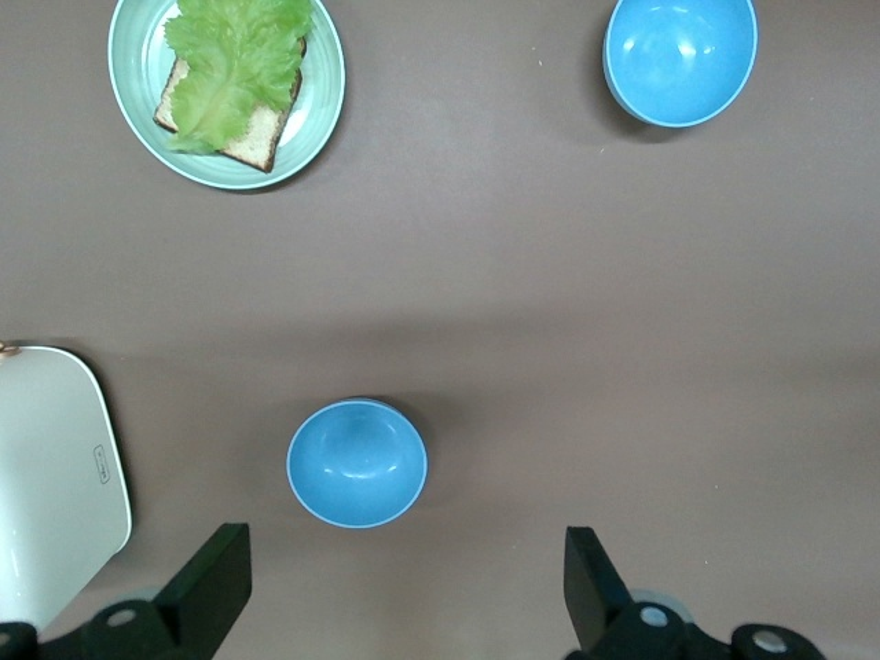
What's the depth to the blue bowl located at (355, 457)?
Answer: 56 cm
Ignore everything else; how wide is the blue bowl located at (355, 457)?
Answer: 13 cm
